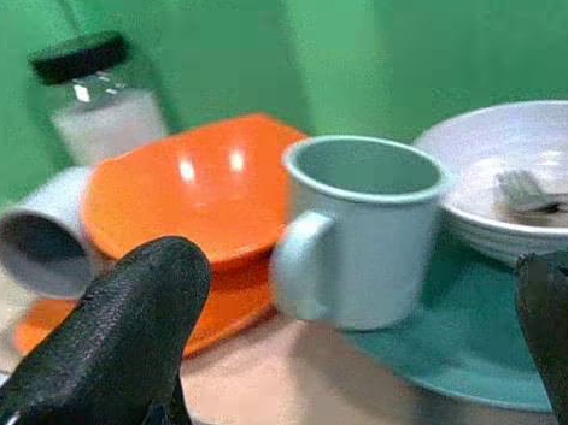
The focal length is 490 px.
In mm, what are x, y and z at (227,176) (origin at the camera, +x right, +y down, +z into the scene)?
(-46, -30, 413)

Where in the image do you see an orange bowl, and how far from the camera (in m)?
(195, 192), 0.408 m

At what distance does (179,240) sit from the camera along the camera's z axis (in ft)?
0.30

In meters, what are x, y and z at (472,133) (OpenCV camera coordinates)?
(0.126, -0.053, 0.321)

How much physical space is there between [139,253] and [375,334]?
184mm

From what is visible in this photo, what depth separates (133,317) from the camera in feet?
0.23

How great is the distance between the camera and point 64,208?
349 mm

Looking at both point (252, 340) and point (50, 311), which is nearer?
point (252, 340)

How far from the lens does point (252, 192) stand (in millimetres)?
404

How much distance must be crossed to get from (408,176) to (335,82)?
22.4cm

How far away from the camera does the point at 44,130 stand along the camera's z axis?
0.54m

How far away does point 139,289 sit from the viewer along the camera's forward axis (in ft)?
0.25

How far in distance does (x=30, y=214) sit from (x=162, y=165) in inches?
3.95

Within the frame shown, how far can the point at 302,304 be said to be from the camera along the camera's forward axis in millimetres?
211

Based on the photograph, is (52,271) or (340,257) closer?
(340,257)

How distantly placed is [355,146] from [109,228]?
182mm

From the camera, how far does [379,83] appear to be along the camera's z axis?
43.8cm

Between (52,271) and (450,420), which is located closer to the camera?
(450,420)

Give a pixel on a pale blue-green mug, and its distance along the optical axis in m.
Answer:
(358,230), 0.206 m

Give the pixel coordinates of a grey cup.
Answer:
[46,240]
